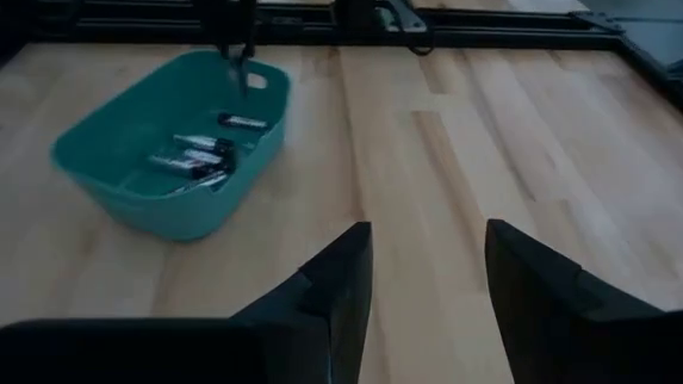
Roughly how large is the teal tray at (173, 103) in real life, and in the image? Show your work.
Real span ≈ 15.7 cm
Edge pixels: (110, 214), (251, 60)
Apparent span = sqrt((251 - 110)^2 + (214 - 60)^2) = 209 px
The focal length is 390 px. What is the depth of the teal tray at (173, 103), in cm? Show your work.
Depth = focal length * real span / apparent span = 390 * 15.7 / 209 = 29.3 cm
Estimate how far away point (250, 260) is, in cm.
26.1
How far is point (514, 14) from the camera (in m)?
0.544
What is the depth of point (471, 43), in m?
0.499
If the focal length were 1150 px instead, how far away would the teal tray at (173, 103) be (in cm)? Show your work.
Depth = focal length * real span / apparent span = 1150 * 15.7 / 209 = 86.4 cm
